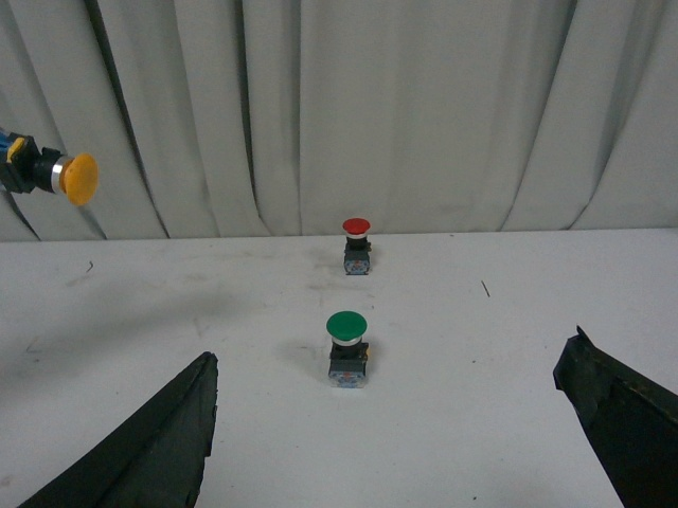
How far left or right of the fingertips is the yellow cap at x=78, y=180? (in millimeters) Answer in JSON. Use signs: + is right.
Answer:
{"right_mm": -202}
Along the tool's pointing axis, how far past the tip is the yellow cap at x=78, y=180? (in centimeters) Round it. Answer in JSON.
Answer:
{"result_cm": 22}
